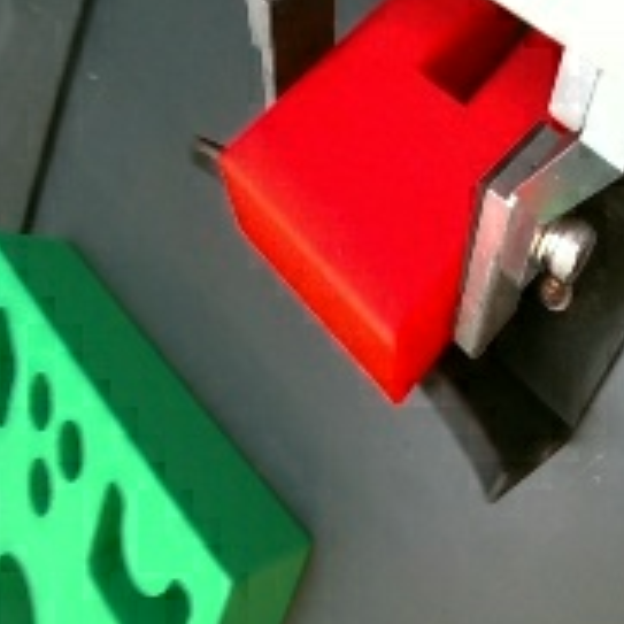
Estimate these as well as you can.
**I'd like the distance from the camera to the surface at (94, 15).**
Approximately 343 millimeters.

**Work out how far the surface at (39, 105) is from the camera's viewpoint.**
355 millimeters, roughly.

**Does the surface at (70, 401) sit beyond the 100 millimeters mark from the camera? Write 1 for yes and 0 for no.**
1

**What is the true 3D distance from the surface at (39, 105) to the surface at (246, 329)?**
Best guess: 200 millimeters.

